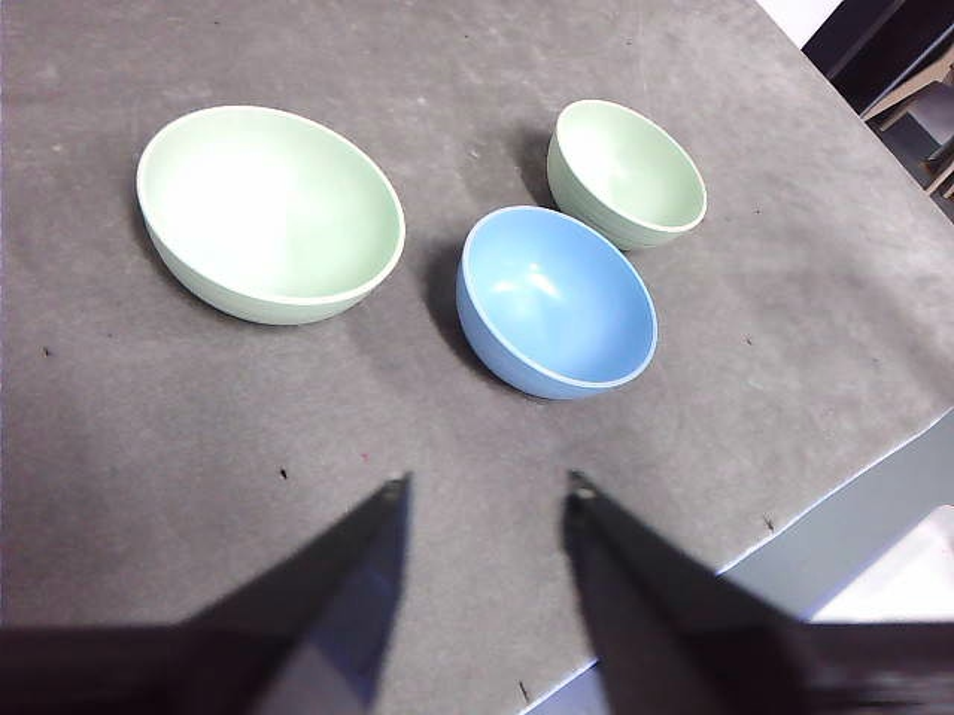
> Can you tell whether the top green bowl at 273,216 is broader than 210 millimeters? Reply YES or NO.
NO.
